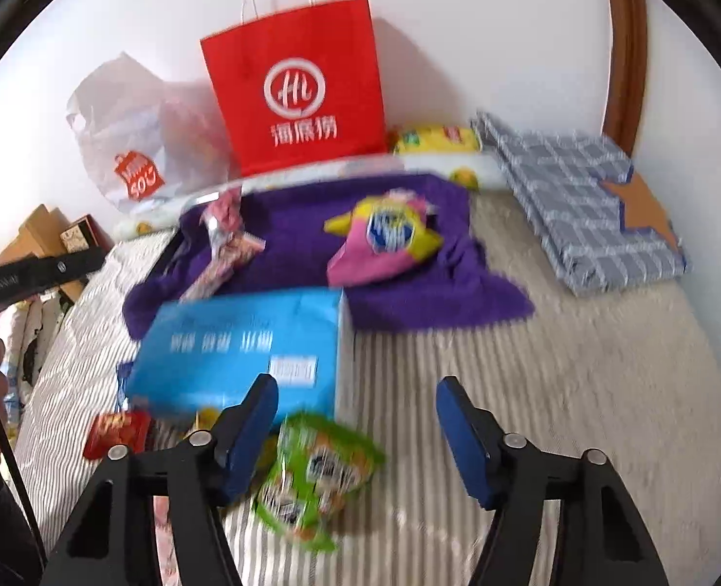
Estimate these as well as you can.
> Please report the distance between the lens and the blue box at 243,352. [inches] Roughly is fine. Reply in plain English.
6 inches.
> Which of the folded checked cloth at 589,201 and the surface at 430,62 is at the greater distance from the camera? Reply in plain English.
It's the surface at 430,62.
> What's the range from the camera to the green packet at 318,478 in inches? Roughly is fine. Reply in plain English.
The green packet at 318,478 sits about 5 inches away.
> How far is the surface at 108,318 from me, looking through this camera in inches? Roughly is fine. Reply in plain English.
Roughly 12 inches from the viewpoint.
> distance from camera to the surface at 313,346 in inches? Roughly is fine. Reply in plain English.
6 inches or so.
